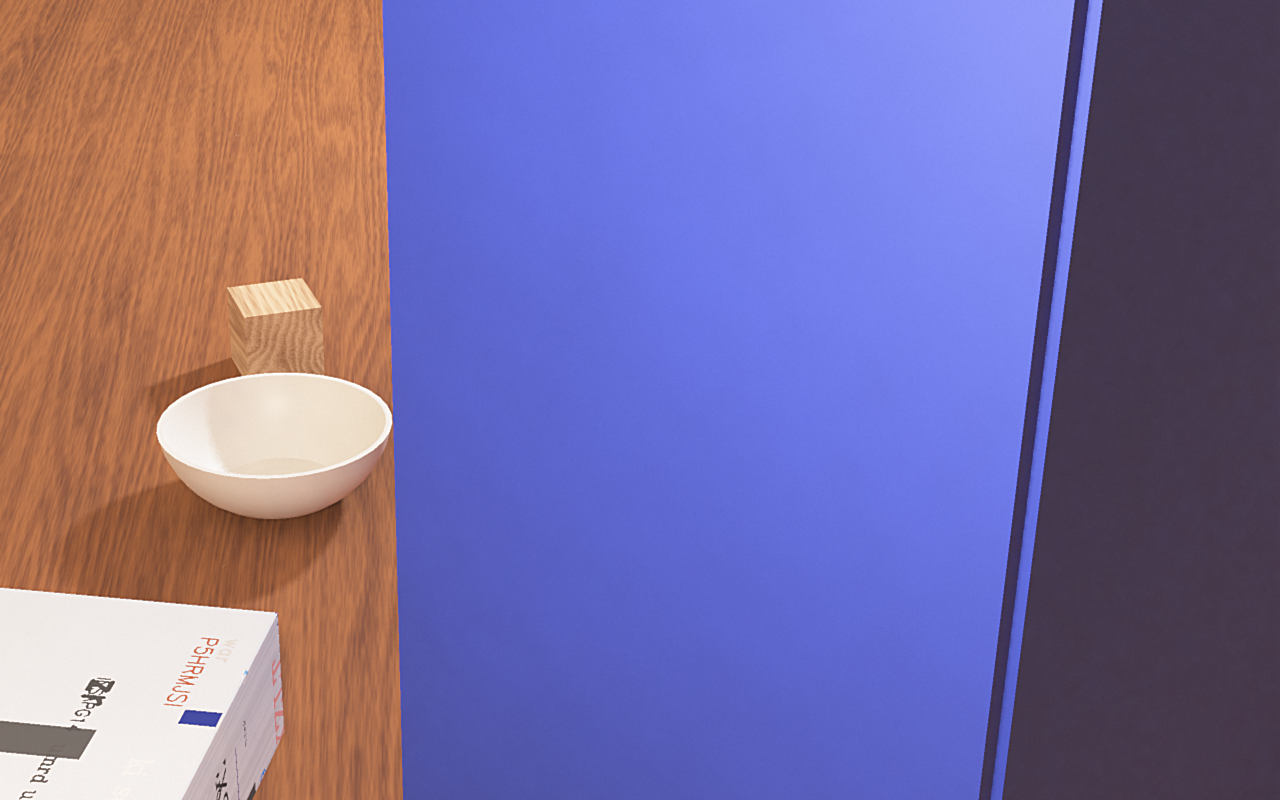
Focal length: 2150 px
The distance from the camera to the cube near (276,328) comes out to 1.238 m.
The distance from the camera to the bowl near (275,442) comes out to 1.166 m.
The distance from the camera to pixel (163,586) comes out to 1.050 m.
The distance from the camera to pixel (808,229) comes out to 0.587 m.
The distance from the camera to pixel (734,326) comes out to 0.614 m.
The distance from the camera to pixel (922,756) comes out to 0.628 m.
